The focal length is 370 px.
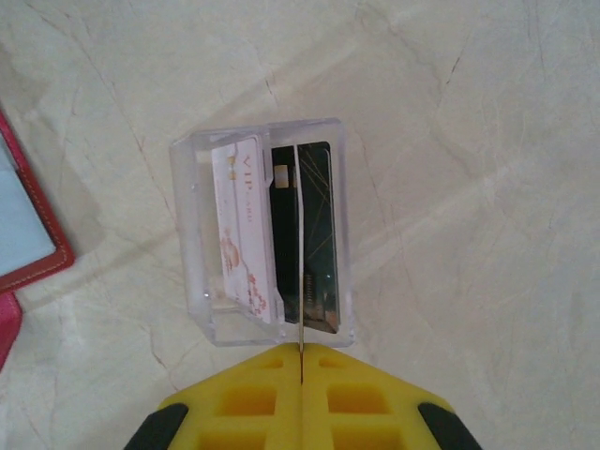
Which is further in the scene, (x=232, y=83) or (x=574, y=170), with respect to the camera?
(x=574, y=170)

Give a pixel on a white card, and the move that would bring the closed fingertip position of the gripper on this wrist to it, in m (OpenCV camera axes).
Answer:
[244, 225], offset (-0.026, -0.035, 0.086)

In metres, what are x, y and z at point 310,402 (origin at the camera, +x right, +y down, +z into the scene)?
(0.003, 0.031, 0.064)

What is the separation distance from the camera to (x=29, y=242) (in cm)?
19.7

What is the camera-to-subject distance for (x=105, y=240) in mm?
209

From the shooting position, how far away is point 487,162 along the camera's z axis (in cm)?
23.4

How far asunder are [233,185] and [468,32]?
0.561 feet

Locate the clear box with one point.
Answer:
(192,235)

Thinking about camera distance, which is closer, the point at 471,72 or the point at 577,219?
the point at 471,72

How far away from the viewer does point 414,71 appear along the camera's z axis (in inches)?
8.67

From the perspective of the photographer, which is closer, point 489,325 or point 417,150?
point 417,150

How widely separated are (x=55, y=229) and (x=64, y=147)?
1.77 inches

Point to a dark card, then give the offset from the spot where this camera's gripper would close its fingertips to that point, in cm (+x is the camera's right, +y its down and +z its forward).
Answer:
[319,235], offset (0.9, -3.1, 7.4)

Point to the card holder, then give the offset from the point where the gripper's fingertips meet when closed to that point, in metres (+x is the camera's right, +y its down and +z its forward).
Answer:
[27, 225], offset (-0.145, -0.036, 0.103)

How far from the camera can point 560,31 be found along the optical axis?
0.228 metres

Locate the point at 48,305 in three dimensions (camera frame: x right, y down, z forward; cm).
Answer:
(-14.2, 4.5, 21.0)

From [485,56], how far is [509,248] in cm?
12.4

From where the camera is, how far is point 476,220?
0.780 feet

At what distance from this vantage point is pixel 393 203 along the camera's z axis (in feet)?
0.751

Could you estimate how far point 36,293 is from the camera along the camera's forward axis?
0.681ft

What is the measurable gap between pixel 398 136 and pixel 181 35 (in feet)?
0.450
